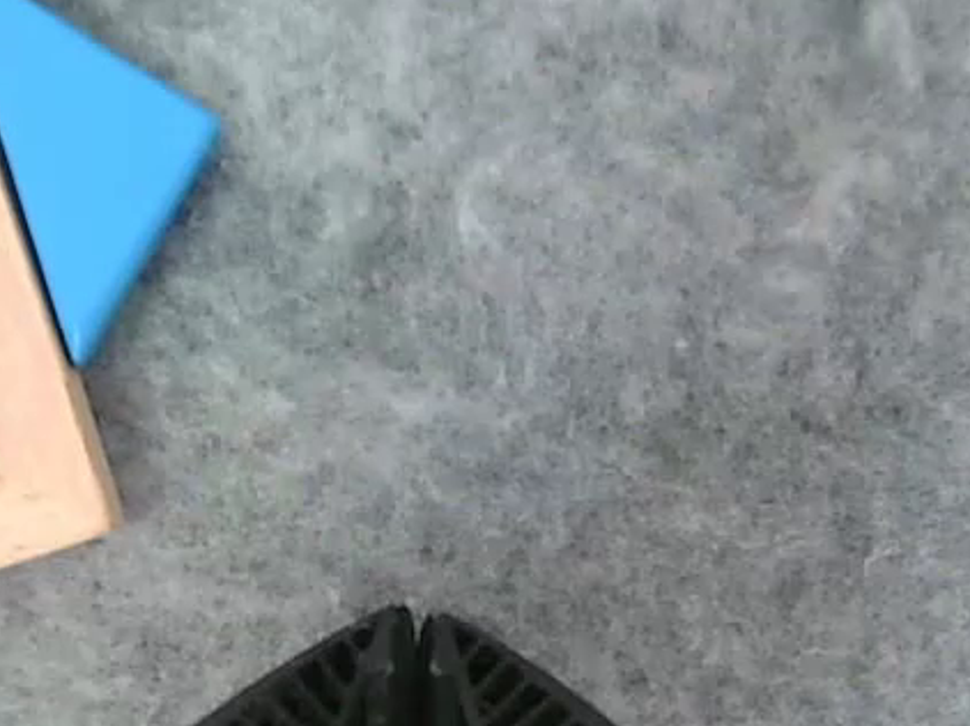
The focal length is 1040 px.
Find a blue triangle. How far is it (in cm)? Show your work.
Position in the image: (67, 143)
Edge pixels: (7, 160), (193, 101)
Apparent size = √((193 − 7)² + (160 − 101)²) = 195 px
True size ≈ 2.3 cm
Distance from the camera = focal length × true size ÷ apparent size = 1040 × 2.3 ÷ 195 = 12.3 cm
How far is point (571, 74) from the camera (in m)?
0.142
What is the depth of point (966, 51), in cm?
15.1
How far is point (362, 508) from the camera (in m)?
0.136
